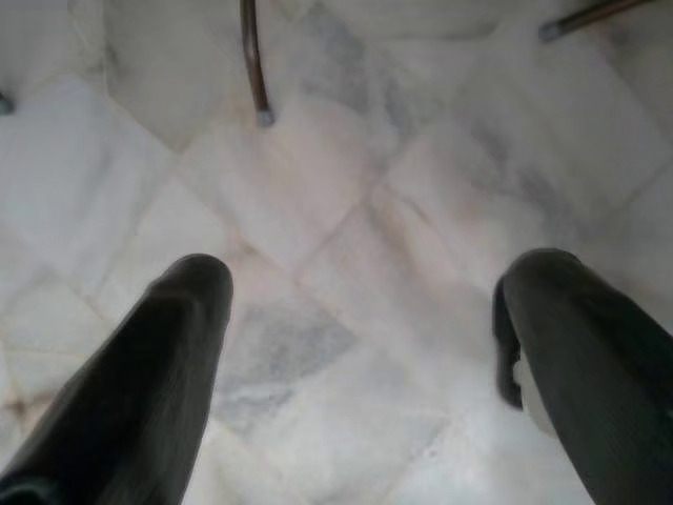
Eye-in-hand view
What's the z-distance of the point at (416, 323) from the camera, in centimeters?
61.1cm

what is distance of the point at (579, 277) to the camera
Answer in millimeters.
84mm

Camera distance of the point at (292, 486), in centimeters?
63.0cm

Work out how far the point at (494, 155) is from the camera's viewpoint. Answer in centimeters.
59.8cm

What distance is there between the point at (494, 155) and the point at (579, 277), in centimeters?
55.9cm

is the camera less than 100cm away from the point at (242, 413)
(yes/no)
yes

